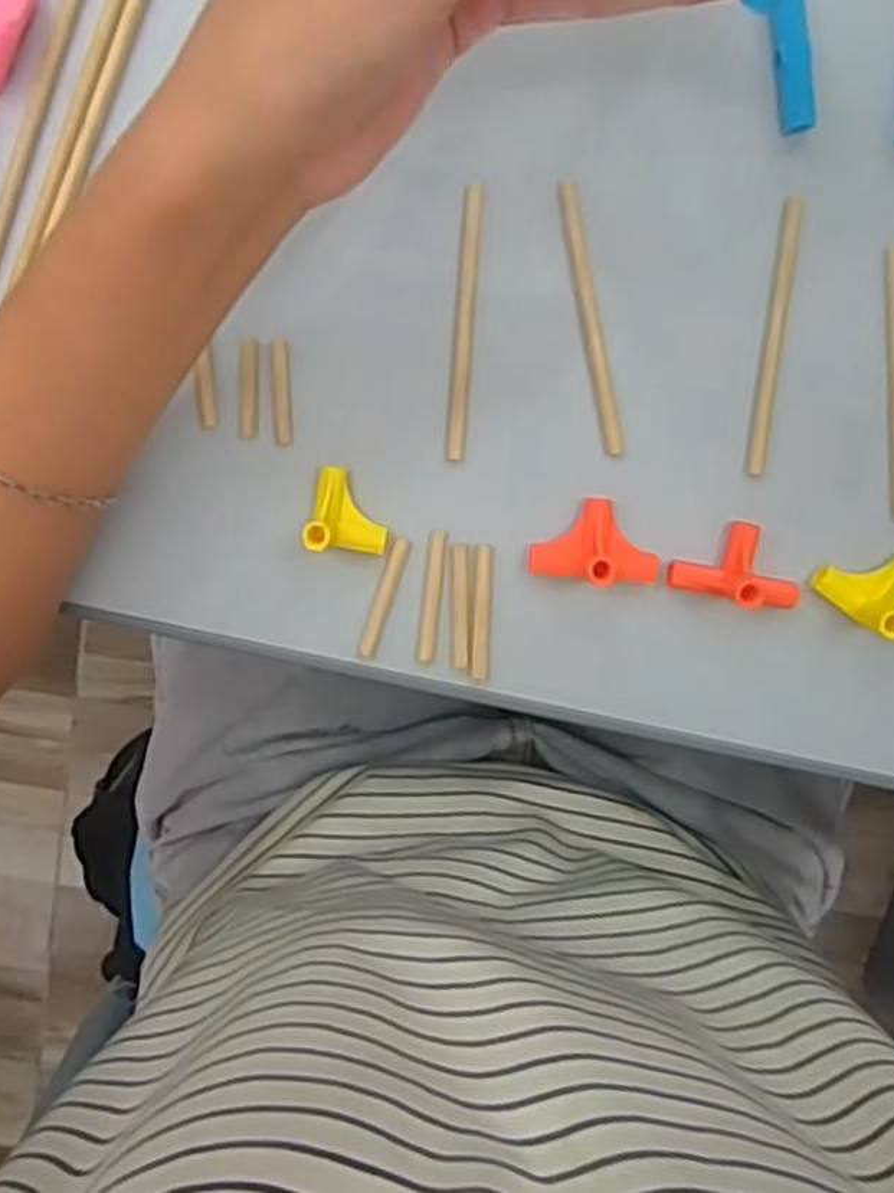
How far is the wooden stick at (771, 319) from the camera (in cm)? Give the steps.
Endpoints: (796, 194), (752, 476)
Actual size ≈ 9.1 cm
Size in pixels = √((796 - 752)² + (476 - 194)²) = 285 px
Focal length ≈ 980 px
Depth = focal length · actual size / size in pixels = 980 · 9.1 / 285 = 31.3 cm
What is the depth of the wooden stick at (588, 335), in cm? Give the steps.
Endpoints: (564, 181), (616, 457)
Actual size ≈ 9.0 cm
Size in pixels = √((616 - 564)² + (457 - 181)²) = 281 px
Depth = focal length · actual size / size in pixels = 980 · 9.0 / 281 = 31.4 cm
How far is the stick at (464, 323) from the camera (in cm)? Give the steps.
Endpoints: (474, 183), (453, 463)
Actual size ≈ 9.0 cm
Size in pixels = √((474 - 453)² + (463 - 183)²) = 281 px
Depth = focal length · actual size / size in pixels = 980 · 9.0 / 281 = 31.4 cm
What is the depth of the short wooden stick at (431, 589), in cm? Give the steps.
Endpoints: (439, 531), (424, 664)
Actual size ≈ 4.5 cm
Size in pixels = √((439 - 424)² + (664 - 531)²) = 134 px
Depth = focal length · actual size / size in pixels = 980 · 4.5 / 134 = 32.9 cm
